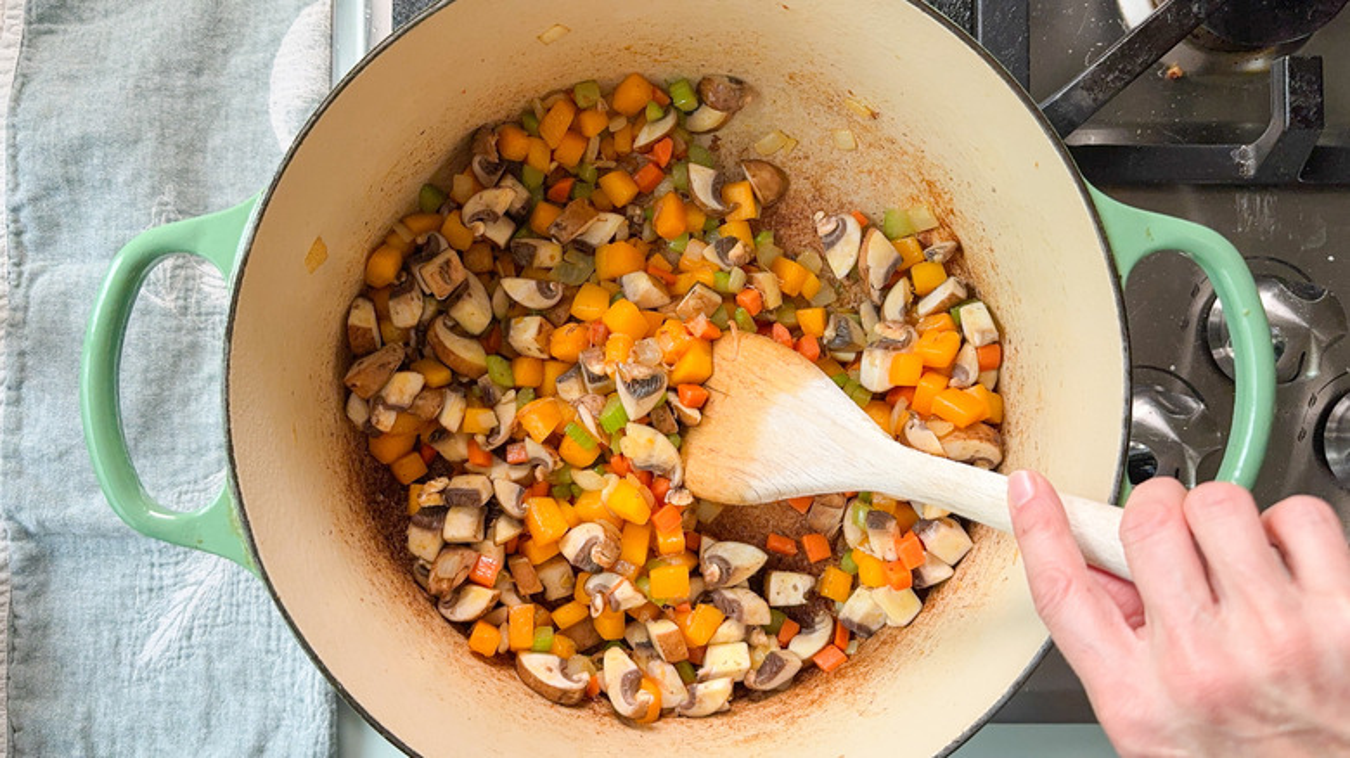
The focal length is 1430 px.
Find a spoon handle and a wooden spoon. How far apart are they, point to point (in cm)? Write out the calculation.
Spoon handle: at (989, 501), depth ≈ 42.4 cm
Wooden spoon: at (840, 449), depth ≈ 46.2 cm
Difference across the image ≈ 4.2 cm
Depth difference = 46.2 − 42.4 = 3.8 cm
Distance = √(difference across the image² + depth difference²) = √(4.2² + 3.8²) = 5.7 cm
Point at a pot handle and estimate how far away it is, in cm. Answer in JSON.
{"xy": [108, 391], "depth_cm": 41.7}
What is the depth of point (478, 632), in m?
0.485
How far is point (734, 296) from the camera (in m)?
0.506
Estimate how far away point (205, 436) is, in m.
0.522
